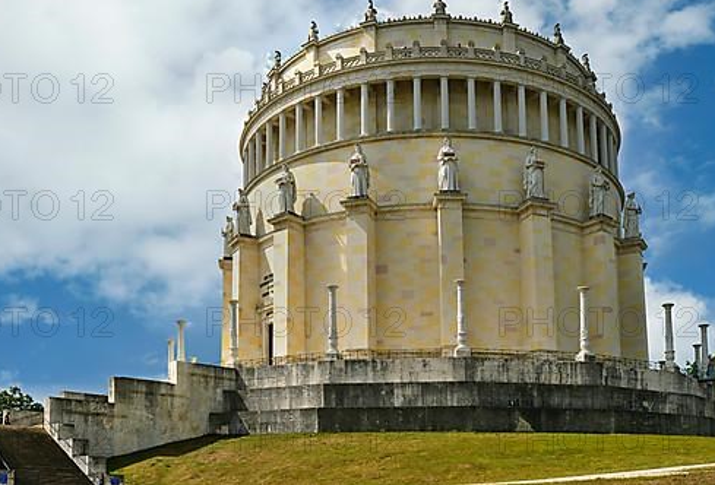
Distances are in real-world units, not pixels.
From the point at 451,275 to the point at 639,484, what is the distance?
2691 centimetres

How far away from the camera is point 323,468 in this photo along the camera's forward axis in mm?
32811

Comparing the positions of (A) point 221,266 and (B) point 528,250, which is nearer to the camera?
(B) point 528,250

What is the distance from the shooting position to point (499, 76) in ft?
179

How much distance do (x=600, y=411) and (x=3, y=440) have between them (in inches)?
909

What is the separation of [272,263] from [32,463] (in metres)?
23.1

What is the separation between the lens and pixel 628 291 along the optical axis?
58885 mm

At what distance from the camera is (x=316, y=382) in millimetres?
41695

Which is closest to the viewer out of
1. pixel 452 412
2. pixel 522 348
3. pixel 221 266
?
pixel 452 412

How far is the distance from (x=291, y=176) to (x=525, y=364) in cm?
1877

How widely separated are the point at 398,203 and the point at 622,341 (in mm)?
15838

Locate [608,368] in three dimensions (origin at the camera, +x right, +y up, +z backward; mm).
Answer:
(10787, -5425, -43889)

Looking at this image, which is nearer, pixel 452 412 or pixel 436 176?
pixel 452 412

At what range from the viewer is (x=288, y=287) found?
52.7 metres

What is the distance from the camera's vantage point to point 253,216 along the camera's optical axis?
5950cm

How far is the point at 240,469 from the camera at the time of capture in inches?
1365

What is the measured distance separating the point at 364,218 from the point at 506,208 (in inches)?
295

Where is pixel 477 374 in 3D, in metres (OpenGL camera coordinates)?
(4.87, -5.38, -41.53)

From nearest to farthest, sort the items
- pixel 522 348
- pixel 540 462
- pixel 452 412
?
1. pixel 540 462
2. pixel 452 412
3. pixel 522 348

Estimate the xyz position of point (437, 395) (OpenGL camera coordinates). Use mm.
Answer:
(3204, -6086, -40699)

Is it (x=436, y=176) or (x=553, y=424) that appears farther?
(x=436, y=176)

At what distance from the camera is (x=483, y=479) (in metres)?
29.2

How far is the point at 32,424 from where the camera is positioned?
4115 centimetres
